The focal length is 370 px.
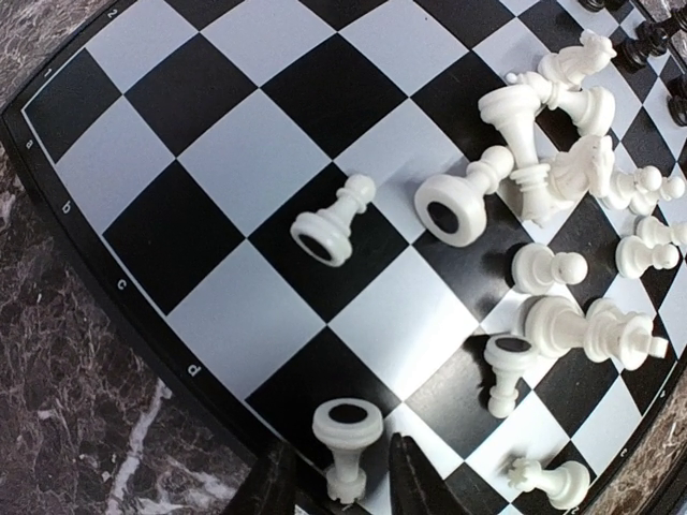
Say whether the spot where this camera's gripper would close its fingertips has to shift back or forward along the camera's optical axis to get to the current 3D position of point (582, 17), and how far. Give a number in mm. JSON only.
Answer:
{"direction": "forward", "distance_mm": 19}

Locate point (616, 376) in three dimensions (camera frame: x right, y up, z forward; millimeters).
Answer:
(107, -44, 106)

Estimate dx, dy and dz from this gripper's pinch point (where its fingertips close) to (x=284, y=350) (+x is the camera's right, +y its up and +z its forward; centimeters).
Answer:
(-1.6, 3.0, 0.4)

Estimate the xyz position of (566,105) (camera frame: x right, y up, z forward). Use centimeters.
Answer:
(7.7, 5.1, 9.9)

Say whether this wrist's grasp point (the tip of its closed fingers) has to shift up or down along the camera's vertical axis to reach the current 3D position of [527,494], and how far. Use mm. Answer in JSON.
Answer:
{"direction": "down", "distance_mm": 31}

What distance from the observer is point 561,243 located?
105mm

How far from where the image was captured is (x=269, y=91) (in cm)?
9.9

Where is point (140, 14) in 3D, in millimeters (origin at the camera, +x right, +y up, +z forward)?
(-68, 85, 96)

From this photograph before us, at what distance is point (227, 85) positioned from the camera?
9.8 centimetres

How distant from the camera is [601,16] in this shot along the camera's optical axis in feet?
0.372

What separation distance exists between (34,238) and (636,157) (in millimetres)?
236

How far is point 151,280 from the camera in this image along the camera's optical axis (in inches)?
3.69

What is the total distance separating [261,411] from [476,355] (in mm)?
64

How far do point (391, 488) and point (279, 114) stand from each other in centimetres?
11.0

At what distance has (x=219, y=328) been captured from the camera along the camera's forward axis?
0.095m

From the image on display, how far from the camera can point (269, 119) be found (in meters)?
0.098

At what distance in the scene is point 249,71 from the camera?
0.323 ft

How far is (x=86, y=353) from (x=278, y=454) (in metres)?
0.078

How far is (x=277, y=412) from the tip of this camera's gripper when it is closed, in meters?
0.022

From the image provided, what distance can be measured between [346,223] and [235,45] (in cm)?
6.7

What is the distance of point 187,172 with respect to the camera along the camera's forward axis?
3.77 inches

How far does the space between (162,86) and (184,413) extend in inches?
4.15
